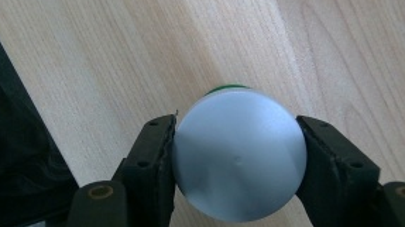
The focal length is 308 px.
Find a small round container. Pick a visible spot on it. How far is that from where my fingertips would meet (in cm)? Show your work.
Where the fingertips would meet: pixel (232, 137), depth ≈ 11.2 cm
Small round container: pixel (237, 155), depth ≈ 8.2 cm
Forward = object depth - fingertip depth = 8.2 - 11.2 = -3.0 cm
Right of the fingertips ≈ -0.1 cm
Down from the fingertips ≈ 0.3 cm
Total distance = √(forward² + right² + down²) = √((-3.0)² + (-0.1)² + 0.3²) = 3.0 cm
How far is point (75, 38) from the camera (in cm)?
14.1
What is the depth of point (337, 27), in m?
0.133
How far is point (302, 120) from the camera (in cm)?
9.7
